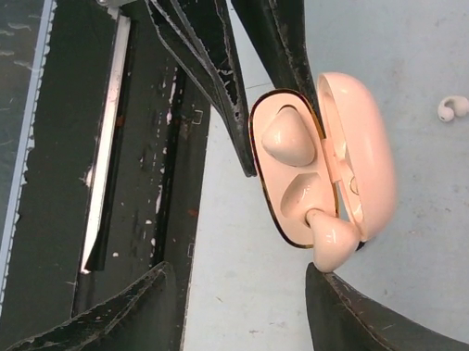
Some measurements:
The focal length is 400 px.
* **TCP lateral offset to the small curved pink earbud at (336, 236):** 1.2 in right
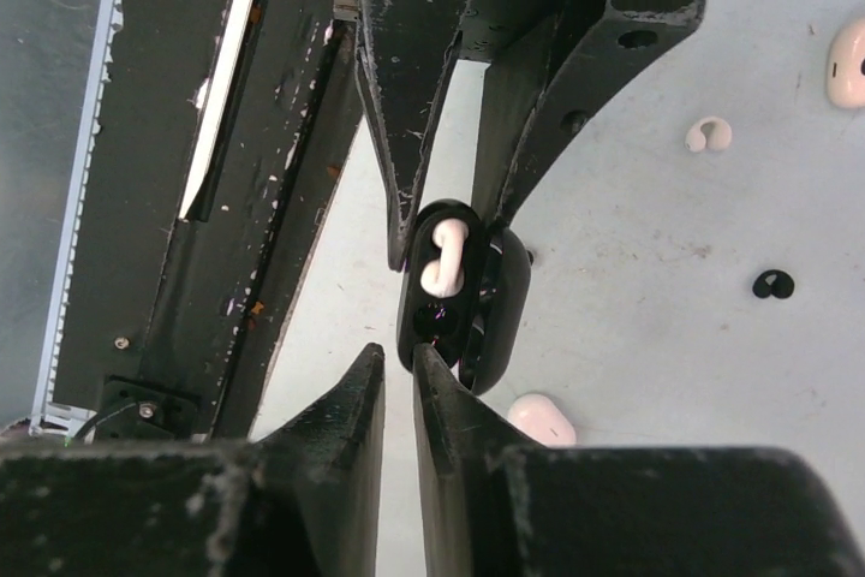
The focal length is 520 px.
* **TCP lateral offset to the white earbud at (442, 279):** 0.6 in right
